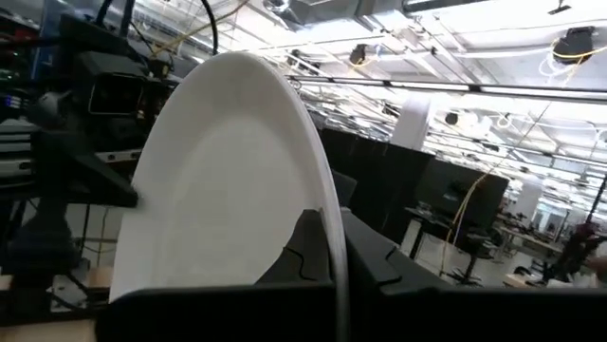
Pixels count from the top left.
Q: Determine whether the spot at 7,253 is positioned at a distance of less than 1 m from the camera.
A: Yep.
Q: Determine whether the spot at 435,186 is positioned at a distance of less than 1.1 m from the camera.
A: Nope.
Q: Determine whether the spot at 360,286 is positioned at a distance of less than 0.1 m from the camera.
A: Yep.
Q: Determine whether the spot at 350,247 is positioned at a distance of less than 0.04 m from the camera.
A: Nope.
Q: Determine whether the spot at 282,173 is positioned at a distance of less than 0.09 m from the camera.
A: Nope.
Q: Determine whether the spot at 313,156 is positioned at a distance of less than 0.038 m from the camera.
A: Nope.
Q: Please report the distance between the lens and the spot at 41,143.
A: ~0.227 m.
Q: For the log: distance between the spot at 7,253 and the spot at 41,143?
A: ~0.394 m.
